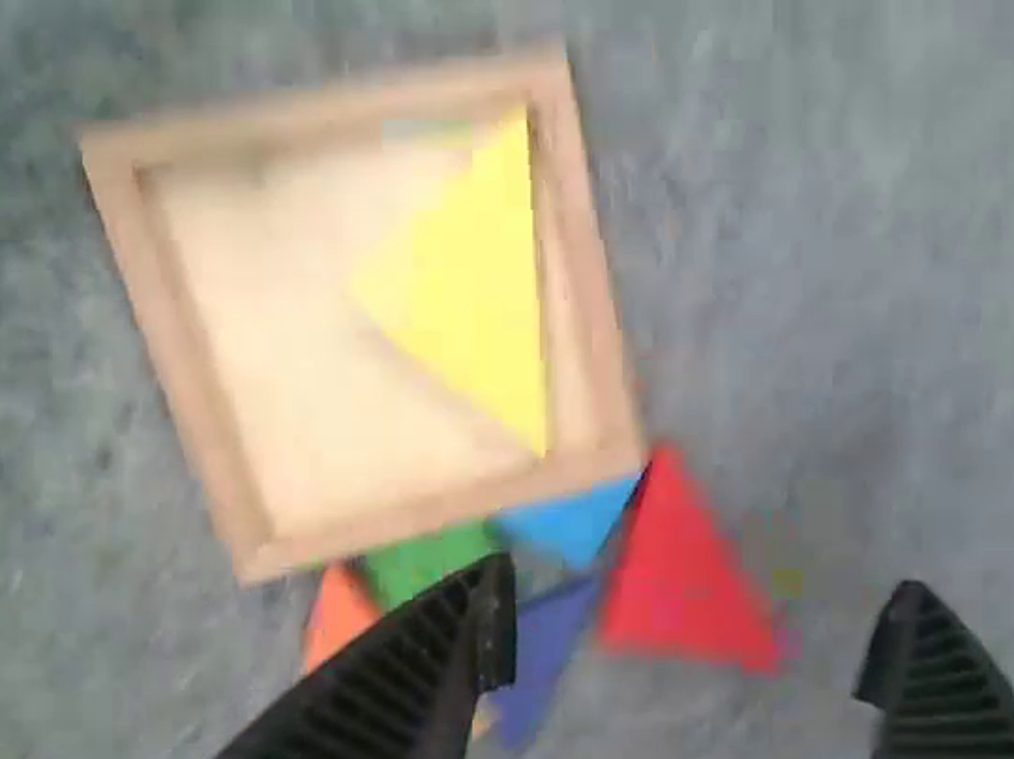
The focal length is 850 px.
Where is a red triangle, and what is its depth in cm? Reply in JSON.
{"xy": [685, 572], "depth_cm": 27.3}
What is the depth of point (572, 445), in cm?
25.2
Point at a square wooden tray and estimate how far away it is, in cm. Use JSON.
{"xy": [591, 282], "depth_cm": 24.2}
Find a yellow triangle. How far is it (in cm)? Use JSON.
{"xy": [465, 302], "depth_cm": 23.4}
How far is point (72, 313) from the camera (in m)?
0.219
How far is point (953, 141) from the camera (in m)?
0.265
